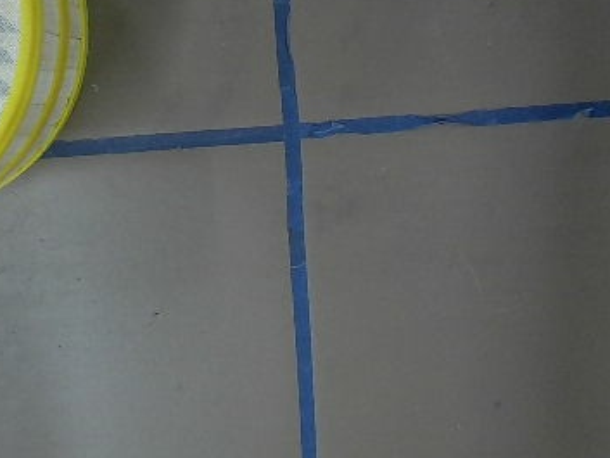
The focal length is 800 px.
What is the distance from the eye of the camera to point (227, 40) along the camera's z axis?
1.556 feet

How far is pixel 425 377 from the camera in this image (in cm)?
51.7

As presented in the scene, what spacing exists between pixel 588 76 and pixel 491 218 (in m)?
0.099

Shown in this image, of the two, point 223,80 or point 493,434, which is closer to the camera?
point 223,80

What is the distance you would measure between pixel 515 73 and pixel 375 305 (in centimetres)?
16.1

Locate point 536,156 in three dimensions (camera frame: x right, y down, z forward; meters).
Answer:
(0.139, -0.043, 0.495)

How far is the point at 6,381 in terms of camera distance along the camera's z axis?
50.0 cm

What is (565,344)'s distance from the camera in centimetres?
51.9

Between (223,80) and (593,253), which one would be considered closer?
(223,80)

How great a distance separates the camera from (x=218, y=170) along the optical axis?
0.487m

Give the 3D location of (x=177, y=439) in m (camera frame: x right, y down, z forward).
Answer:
(-0.083, 0.138, 0.514)

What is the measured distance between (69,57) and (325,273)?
19.8 cm

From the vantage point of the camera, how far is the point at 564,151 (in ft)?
1.625

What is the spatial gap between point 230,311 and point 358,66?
168mm

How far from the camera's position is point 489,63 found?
0.483 meters

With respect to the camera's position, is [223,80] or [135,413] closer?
[223,80]

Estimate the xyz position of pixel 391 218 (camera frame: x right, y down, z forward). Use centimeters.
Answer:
(5.3, -0.6, 49.7)

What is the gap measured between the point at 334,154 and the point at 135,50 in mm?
133

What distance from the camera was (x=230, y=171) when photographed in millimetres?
488

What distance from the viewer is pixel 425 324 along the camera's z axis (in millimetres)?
511

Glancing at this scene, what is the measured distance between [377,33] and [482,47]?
0.204ft
